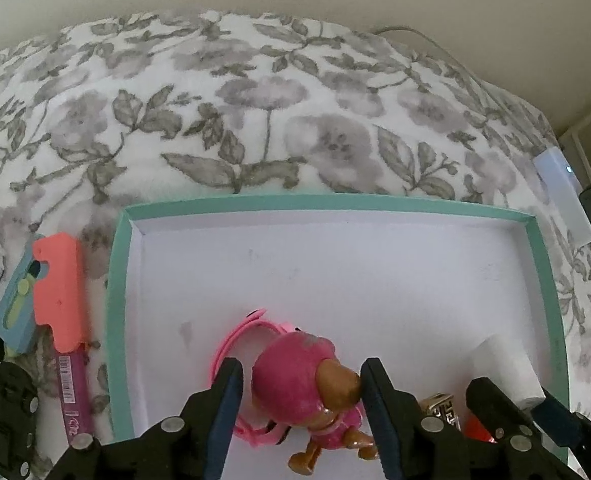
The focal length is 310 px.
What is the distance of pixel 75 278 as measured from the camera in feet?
0.464

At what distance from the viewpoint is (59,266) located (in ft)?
0.454

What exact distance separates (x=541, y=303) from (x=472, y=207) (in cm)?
10.3

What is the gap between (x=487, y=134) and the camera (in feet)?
0.887

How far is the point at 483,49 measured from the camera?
0.316 meters

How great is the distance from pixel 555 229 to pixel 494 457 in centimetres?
29.8

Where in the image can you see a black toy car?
(9, 425)

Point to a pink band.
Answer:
[235, 339]

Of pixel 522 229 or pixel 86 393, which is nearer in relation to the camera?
pixel 86 393

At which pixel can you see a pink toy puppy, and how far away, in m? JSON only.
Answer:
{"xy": [301, 390], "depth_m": 0.099}

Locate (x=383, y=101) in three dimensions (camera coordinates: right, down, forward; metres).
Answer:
(0.077, -0.126, 0.252)

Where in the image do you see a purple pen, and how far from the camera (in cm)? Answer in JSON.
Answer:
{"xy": [70, 395], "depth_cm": 12.0}

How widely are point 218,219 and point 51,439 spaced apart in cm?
17.1

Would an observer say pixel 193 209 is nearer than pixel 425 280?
Yes

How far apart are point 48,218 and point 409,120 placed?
0.958ft

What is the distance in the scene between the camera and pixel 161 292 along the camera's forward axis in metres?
0.158

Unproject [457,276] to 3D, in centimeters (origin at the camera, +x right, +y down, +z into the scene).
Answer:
(11.1, 2.2, 19.2)

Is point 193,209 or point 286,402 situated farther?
point 193,209

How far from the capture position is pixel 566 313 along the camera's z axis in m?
0.207

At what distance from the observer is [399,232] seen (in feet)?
0.639

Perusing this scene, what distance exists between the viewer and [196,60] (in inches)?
9.43
